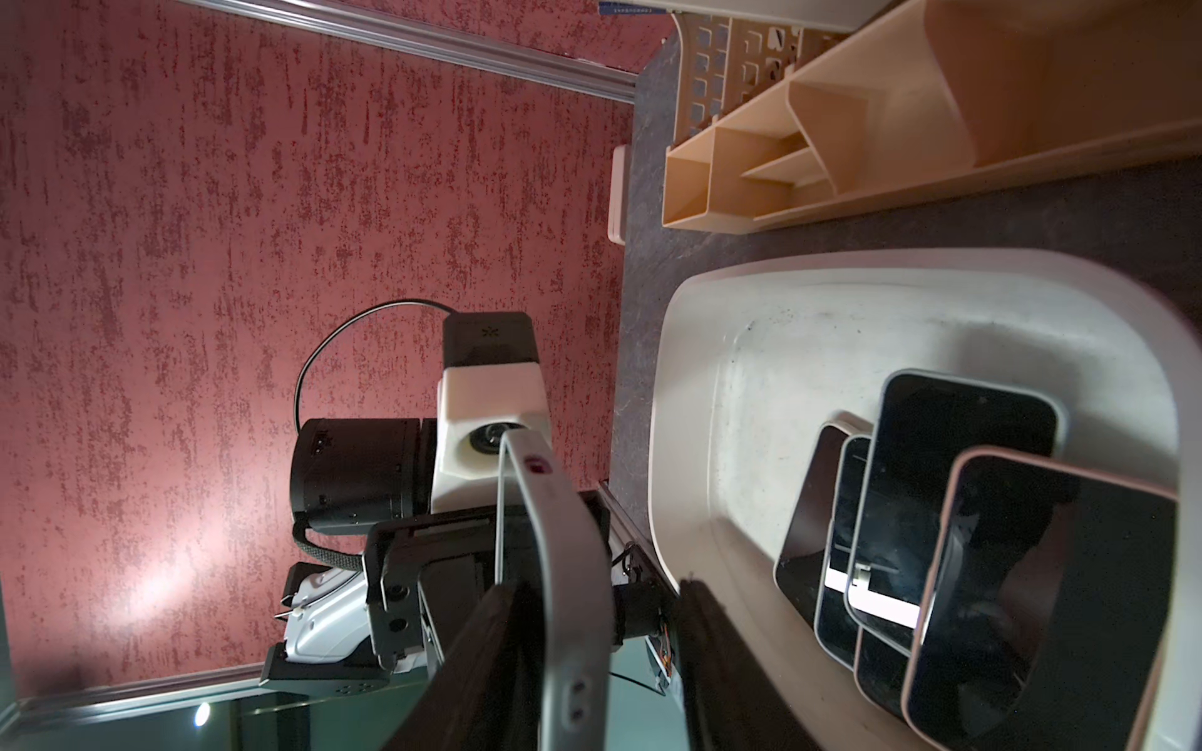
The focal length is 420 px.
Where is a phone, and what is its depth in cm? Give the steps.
Pixel: (945, 415)
Endpoints: (848, 583), (994, 384)
Span in pixels = sqrt((994 - 848)**2 + (583 - 384)**2) = 247 px
Actual span ~ 13.7 cm
Depth = focal length * actual span / span in pixels = 420 * 13.7 / 247 = 23.3 cm
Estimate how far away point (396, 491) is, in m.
0.224
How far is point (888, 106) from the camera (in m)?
0.257
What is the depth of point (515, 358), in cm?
13.6
